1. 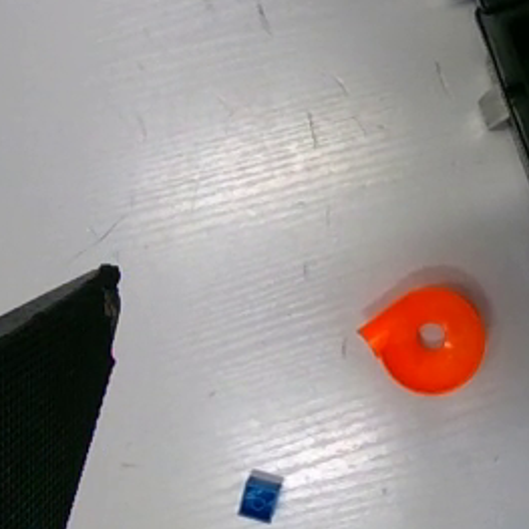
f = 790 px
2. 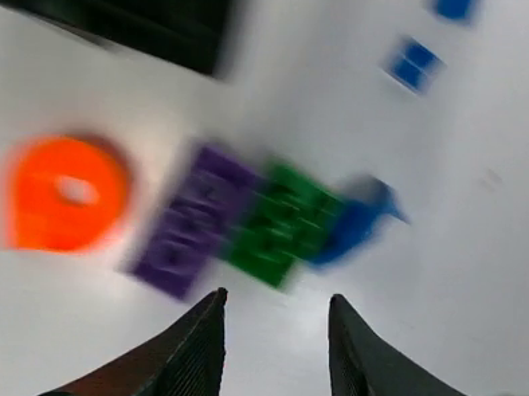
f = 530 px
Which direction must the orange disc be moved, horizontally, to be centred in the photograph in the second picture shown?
right
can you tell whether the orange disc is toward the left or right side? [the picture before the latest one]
right
